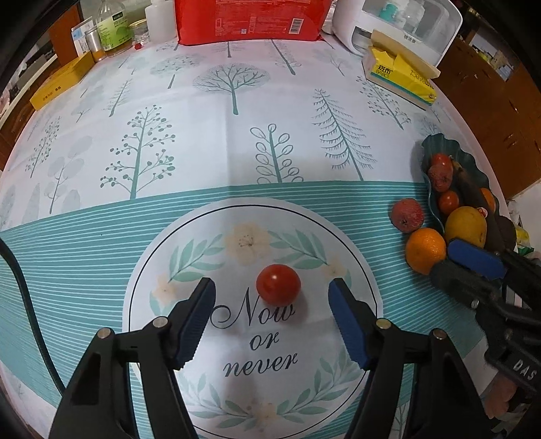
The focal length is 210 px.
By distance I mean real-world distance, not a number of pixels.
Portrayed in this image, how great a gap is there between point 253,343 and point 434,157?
0.268 m

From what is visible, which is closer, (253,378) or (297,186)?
(253,378)

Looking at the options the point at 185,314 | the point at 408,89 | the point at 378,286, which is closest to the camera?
the point at 185,314

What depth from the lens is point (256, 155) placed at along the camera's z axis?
173mm

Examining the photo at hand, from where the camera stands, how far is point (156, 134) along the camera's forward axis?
0.171m

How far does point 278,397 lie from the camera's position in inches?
4.46

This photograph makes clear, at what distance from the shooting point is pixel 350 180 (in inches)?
6.95

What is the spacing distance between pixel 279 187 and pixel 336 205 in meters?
0.050

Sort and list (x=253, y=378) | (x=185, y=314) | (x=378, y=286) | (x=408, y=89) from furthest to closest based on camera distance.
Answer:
1. (x=408, y=89)
2. (x=378, y=286)
3. (x=253, y=378)
4. (x=185, y=314)

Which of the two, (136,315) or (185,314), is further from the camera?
(136,315)

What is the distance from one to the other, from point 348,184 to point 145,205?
0.175 metres

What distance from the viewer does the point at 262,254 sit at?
0.146m

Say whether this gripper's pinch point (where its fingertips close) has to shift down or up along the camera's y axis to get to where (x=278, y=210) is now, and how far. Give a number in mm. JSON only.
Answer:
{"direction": "up", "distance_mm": 49}

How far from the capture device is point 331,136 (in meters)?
0.192

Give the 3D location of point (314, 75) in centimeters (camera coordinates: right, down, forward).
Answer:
(6.6, -22.1, 23.4)

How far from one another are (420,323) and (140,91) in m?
0.418

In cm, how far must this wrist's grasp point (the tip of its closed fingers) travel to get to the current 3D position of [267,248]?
2.7

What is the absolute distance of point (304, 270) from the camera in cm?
14.6

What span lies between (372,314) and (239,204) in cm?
11.9

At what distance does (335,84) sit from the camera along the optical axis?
0.760ft

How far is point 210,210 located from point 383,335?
0.137 metres

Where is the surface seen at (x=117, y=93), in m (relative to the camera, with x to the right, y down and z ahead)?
(-0.220, -0.198, 0.192)

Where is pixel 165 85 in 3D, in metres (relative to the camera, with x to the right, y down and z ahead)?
(-0.136, -0.188, 0.199)

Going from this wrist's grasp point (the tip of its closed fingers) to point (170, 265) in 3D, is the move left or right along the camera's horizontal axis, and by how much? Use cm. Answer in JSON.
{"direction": "left", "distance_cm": 7.0}

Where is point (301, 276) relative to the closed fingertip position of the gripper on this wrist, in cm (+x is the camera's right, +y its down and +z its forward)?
(2.3, -0.1, 1.4)

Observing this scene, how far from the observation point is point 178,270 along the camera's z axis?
0.445 ft

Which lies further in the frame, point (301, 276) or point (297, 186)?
point (297, 186)
